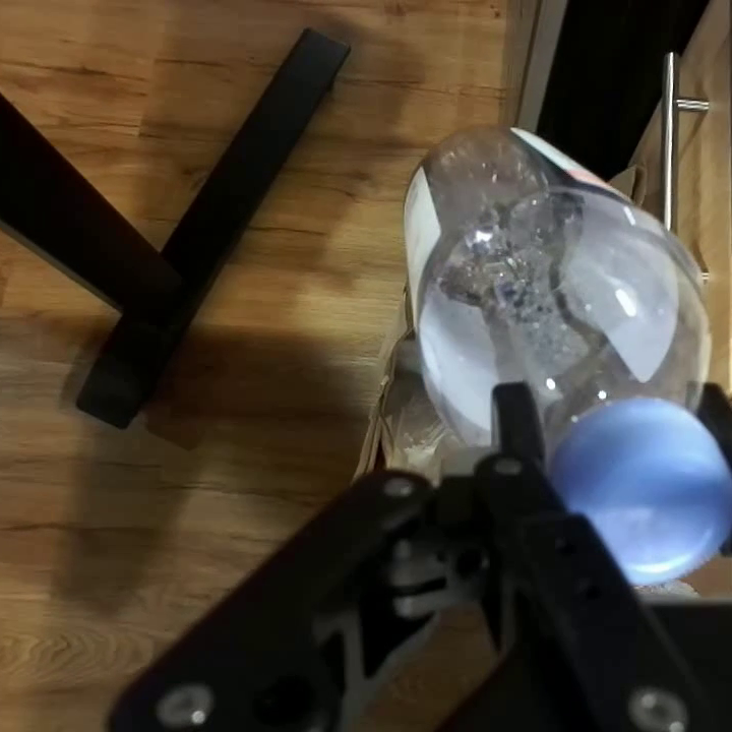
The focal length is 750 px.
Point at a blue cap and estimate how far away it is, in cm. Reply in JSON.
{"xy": [638, 471], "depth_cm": 13.5}
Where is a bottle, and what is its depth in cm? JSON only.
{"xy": [557, 303], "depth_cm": 17.8}
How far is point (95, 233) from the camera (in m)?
0.766
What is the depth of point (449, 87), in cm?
123.4
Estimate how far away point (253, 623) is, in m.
0.091
